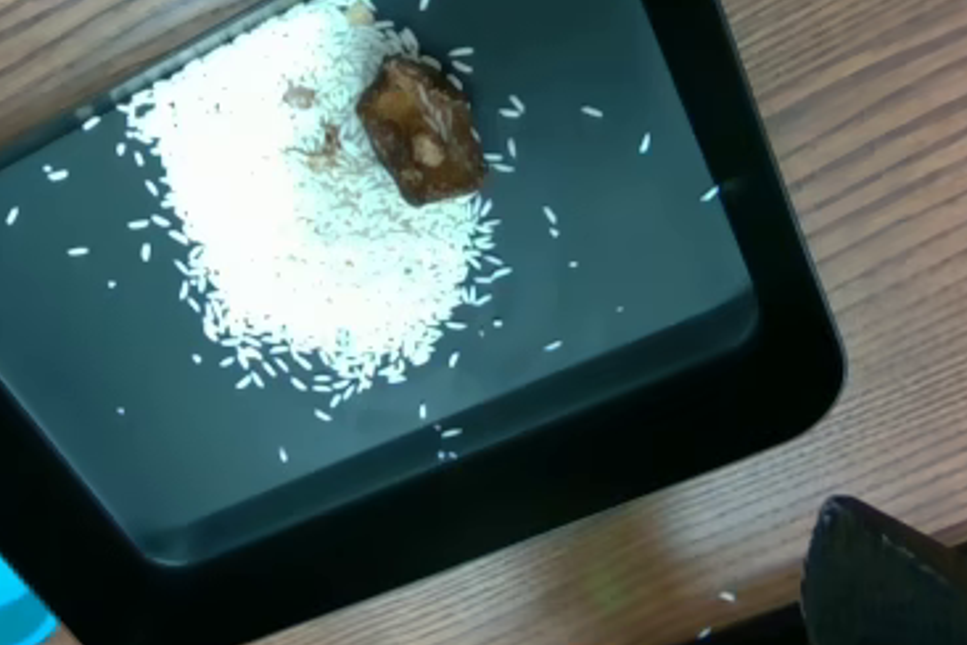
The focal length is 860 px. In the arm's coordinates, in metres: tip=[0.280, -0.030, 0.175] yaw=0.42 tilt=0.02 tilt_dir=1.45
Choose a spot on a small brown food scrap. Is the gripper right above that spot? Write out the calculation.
Small brown food scrap: at (413, 109)
Where the gripper would land: (390, 123)
Gap right in the picture: about 0.007 m
Gap up in the picture: about 0.003 m
Picture right, in the arm's axes = (cos(yaw), sin(yaw)) = (cos(0.42), sin(0.42)) = (0.913, 0.408)
Picture up, in the arm's axes = (-sin(yaw), cos(yaw)) = (-0.408, 0.913)
Move = gap right * picture right + gap up * picture up = 0.007 * (0.913, 0.408) + 0.003 * (-0.408, 0.913) = (0.005, 0.006) m
New position = tip + move = (0.280, -0.030) + (0.005, 0.006) = (0.285, -0.024) m
Length of the move = sqrt(0.005^2 + 0.006^2) = 0.008 m
Lined up (within 0.02 m)? 0.008 < 0.02, so yes
